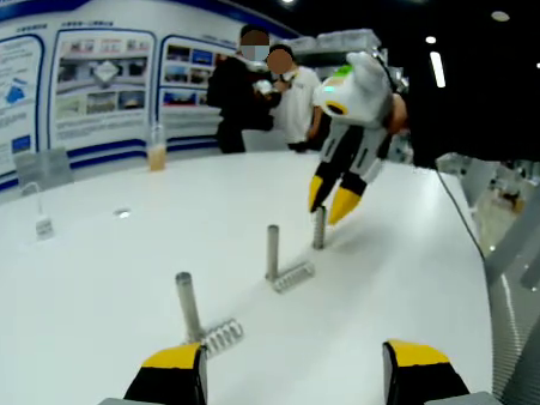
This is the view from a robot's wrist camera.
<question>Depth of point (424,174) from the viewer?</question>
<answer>1145 mm</answer>
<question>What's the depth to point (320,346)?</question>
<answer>168 mm</answer>
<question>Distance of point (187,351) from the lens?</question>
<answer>90 mm</answer>
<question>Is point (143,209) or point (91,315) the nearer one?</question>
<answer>Point (91,315)</answer>
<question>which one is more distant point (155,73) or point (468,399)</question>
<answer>Point (155,73)</answer>
